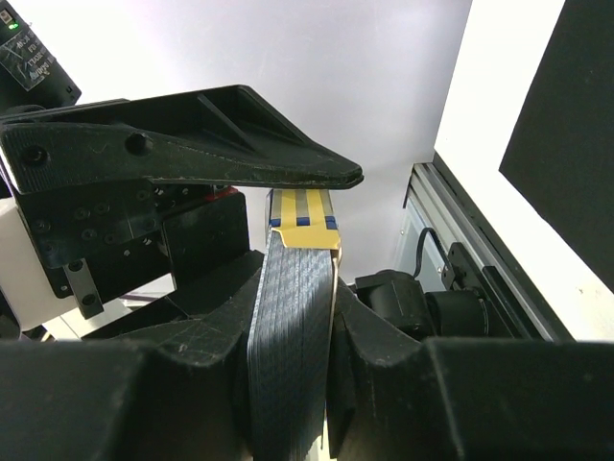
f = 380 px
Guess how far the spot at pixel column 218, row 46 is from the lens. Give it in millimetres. 506 mm
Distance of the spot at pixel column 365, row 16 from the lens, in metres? 0.499 m
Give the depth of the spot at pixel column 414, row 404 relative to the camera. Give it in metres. 0.045 m
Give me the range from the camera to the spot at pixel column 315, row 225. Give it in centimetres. 11.8 cm
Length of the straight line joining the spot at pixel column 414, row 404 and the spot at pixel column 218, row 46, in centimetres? 54.8 cm
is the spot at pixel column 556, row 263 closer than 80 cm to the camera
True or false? true
